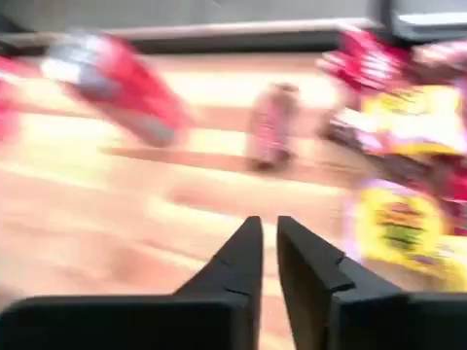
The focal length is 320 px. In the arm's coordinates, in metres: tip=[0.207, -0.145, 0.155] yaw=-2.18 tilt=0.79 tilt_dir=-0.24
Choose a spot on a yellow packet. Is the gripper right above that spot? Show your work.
Yellow packet: at (399, 218)
Spot straight below the gripper: (327, 267)
Gap right in the picture ~ 0.058 m
Gap up in the picture ~ 0.034 m
Picture right, in the arm's axes = (cos(yaw), sin(yaw)) = (cos(-2.18), sin(-2.18)) = (-0.572, -0.820)
Picture up, in the arm's axes = (-sin(yaw), cos(yaw)) = (0.820, -0.572)
Move = gap right * picture right + gap up * picture up = 0.058 * (-0.572, -0.820) + 0.034 * (0.820, -0.572) = (-0.005, -0.067) m
Goal = tip + move = (0.207, -0.145) + (-0.005, -0.067) = (0.202, -0.212) m
Length of the move = sqrt((-0.005)**2 + (-0.067)**2) = 0.067 m
Lined up (within 0.02 m)? 0.067 >= 0.02, so no
